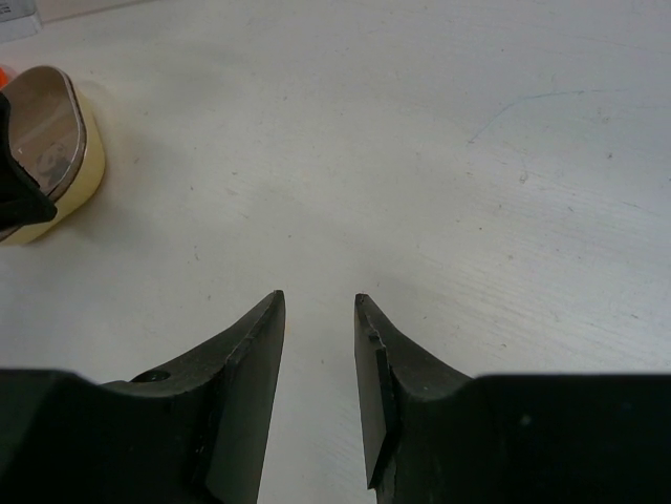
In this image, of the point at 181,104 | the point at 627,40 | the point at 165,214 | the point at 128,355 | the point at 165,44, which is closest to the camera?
the point at 627,40

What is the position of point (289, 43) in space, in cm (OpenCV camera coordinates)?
(-3.6, -17.0, 32.3)

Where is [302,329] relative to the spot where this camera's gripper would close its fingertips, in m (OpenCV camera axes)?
(-0.015, 0.028, 0.112)

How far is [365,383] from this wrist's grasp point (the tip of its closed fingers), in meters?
0.05

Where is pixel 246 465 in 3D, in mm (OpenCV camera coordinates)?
(-20, 46, 92)

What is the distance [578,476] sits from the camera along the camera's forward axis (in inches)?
1.13

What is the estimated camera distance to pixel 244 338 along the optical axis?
98 mm

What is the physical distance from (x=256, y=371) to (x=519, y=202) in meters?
0.20

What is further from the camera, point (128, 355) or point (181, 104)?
point (181, 104)

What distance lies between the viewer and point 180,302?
295 mm

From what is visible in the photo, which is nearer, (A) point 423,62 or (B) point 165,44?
(A) point 423,62

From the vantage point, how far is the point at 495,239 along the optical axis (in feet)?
0.78

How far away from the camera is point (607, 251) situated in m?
0.22

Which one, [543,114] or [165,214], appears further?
[165,214]

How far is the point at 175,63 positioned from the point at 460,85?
9.72 inches

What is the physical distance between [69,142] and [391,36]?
291 millimetres

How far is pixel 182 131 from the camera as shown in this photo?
1.098ft

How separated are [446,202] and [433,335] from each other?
0.08 m

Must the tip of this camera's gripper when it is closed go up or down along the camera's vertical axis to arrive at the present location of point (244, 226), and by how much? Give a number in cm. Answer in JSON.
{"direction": "up", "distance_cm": 3.9}

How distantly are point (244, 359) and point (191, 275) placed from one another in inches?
8.96

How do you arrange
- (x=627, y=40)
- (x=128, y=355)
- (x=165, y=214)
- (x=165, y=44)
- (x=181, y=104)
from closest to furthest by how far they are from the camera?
(x=627, y=40) → (x=128, y=355) → (x=165, y=214) → (x=181, y=104) → (x=165, y=44)

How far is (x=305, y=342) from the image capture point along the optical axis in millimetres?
258

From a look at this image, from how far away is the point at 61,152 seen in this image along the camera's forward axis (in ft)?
1.19

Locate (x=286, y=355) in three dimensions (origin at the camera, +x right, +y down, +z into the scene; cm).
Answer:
(-3.1, 6.1, 26.0)

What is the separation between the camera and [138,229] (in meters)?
0.32

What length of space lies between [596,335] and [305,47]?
0.914 feet

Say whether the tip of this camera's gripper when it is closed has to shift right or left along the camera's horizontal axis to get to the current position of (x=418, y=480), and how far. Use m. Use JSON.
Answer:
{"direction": "right", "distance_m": 0.017}
